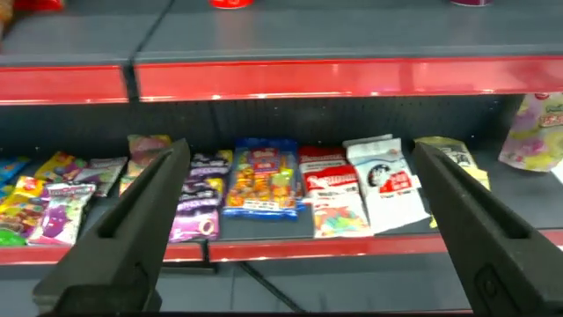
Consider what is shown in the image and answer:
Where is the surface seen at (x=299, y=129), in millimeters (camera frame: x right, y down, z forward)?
(49, -95, 768)

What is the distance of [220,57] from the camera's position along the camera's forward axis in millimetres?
307

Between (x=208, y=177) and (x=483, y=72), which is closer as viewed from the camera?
(x=483, y=72)

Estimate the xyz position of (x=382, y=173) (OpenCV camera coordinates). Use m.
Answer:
(0.235, 0.017, 0.672)

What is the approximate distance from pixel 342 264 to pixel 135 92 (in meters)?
0.868

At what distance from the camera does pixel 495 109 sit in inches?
29.16

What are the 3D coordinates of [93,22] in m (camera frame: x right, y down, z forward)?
(-0.258, -0.198, 0.394)

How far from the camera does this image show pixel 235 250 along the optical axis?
0.611 m

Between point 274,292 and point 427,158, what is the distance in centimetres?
89.8

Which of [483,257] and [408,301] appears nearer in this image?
[483,257]

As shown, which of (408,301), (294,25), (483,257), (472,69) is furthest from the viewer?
(408,301)

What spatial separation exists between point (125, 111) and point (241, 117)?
29.0 cm

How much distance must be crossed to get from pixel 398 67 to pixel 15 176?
925mm

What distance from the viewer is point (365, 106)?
0.720 metres

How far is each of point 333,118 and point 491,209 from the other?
0.671 m

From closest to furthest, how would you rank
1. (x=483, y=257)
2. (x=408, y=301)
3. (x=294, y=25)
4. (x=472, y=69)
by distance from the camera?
(x=483, y=257) < (x=472, y=69) < (x=294, y=25) < (x=408, y=301)

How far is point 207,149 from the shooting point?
78.0 cm

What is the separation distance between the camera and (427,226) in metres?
0.630

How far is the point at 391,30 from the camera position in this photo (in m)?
0.351

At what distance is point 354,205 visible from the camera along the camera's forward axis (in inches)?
25.01

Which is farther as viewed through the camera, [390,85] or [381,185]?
[381,185]

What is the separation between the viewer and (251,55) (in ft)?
1.008

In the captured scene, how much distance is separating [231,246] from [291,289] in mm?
419
